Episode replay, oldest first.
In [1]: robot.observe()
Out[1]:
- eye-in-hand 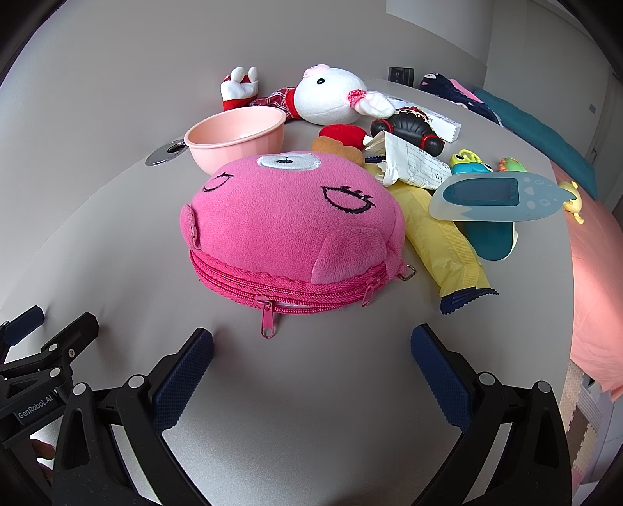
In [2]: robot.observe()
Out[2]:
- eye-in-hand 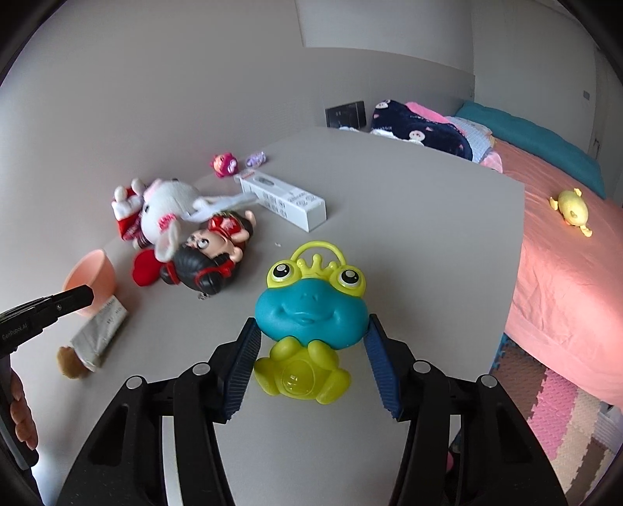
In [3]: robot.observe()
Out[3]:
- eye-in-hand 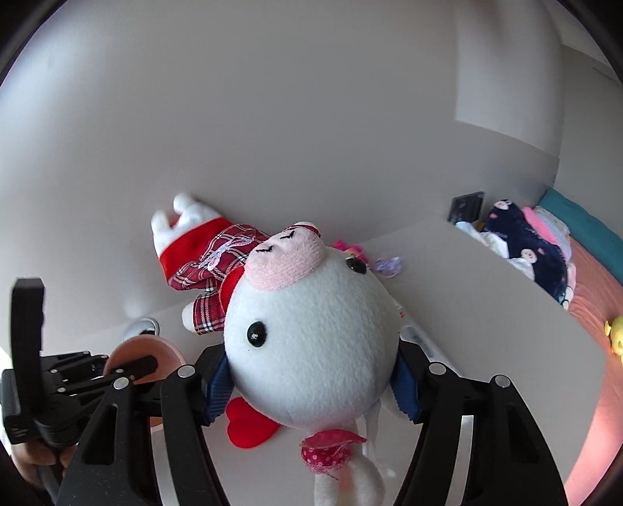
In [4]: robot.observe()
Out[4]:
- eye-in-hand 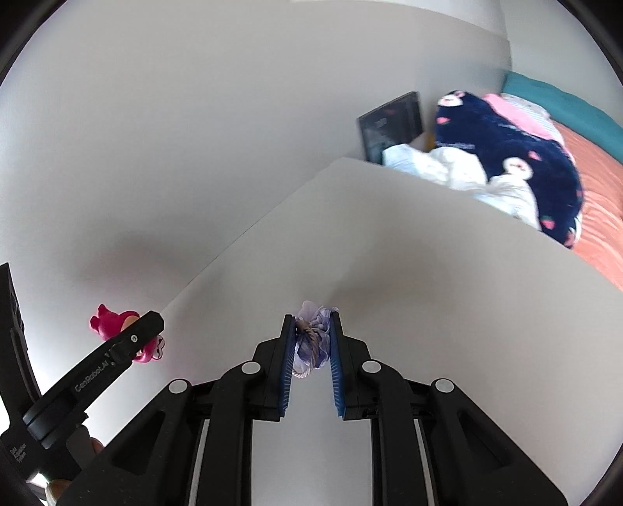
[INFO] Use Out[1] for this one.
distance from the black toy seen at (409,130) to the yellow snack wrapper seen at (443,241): 4.6 inches.
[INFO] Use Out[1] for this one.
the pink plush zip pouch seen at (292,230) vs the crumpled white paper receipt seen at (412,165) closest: The pink plush zip pouch.
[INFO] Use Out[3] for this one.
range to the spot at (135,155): 6.9 inches.
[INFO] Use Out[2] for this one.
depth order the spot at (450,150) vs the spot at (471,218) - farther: The spot at (450,150).
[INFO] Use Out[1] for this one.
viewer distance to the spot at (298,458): 3.0 inches.
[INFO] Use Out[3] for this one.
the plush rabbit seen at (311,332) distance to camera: 3.1 inches.
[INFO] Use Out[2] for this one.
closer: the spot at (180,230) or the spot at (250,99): The spot at (180,230).
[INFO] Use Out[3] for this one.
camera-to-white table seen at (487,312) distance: 9.9 inches.
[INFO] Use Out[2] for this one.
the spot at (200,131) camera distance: 14.2 inches.
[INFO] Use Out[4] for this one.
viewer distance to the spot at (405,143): 13.9 inches.
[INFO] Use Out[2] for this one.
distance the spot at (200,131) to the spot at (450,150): 22.0 inches.
